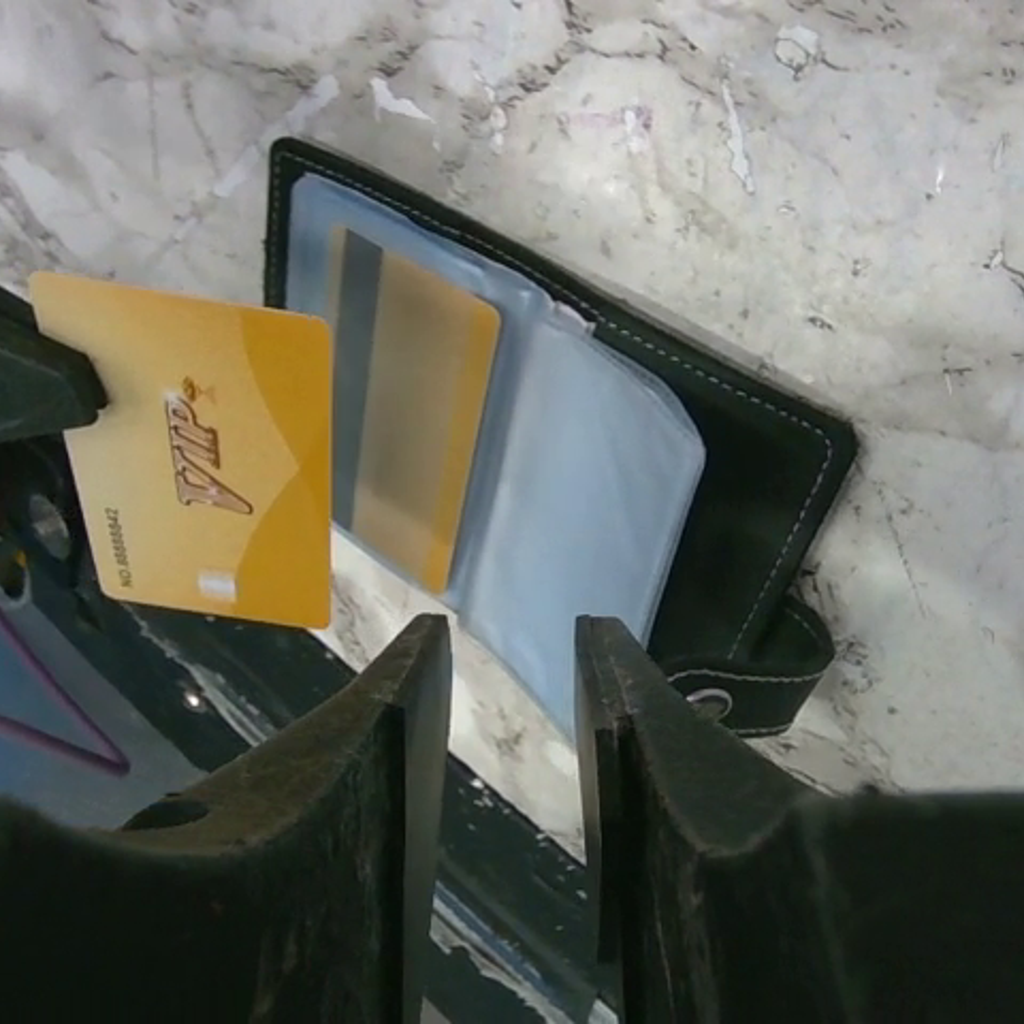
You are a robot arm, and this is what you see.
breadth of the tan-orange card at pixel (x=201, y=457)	0.055 metres
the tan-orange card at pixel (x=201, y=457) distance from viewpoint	0.186 metres
